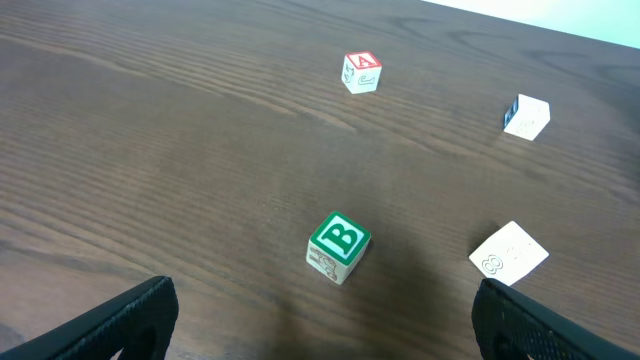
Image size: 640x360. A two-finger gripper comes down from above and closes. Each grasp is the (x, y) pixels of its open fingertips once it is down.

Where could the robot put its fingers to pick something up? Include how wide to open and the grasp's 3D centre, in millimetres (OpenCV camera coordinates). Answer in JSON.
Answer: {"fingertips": [[325, 82], [386, 73]], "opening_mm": 75, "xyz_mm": [37, -112, 354]}

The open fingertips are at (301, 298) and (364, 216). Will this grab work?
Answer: Yes

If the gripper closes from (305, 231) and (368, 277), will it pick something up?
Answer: Yes

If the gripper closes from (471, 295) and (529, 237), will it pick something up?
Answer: Yes

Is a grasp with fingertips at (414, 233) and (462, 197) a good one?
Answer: No

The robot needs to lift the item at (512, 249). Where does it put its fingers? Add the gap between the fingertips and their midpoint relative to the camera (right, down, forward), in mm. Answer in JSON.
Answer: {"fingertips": [[477, 228], [533, 292]], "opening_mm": 54, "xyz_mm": [131, 57, 233]}

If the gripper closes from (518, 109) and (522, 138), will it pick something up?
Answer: Yes

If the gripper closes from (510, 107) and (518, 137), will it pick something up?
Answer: Yes

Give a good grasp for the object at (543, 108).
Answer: [[495, 115], [545, 131]]

